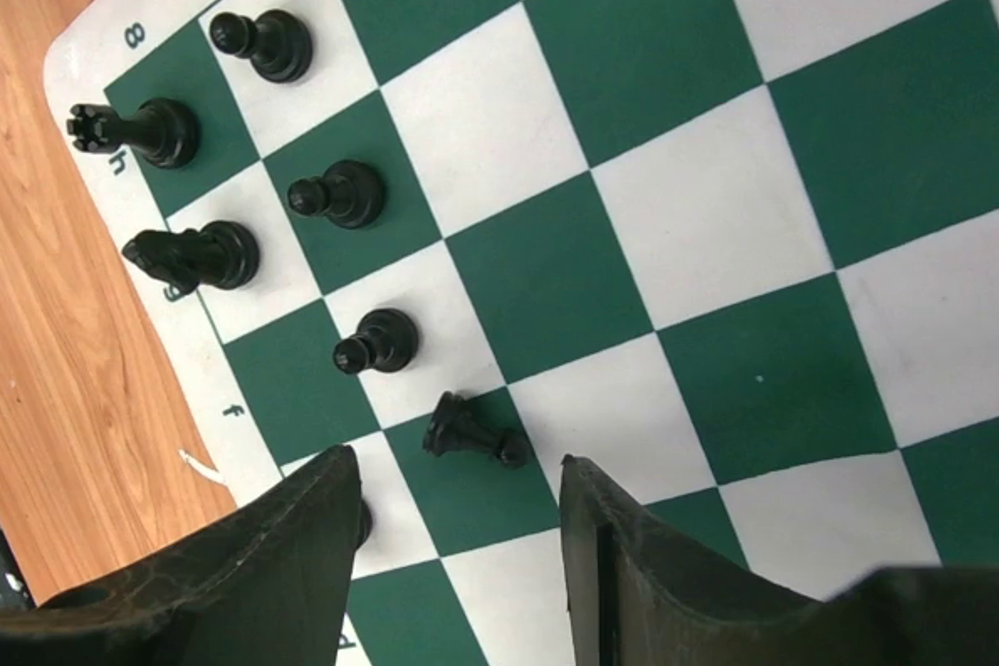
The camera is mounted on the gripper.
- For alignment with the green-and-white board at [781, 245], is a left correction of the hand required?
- No
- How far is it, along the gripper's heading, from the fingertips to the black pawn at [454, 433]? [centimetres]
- Something like 1.6 centimetres.
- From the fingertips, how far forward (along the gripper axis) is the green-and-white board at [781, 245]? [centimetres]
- Looks like 2.9 centimetres.
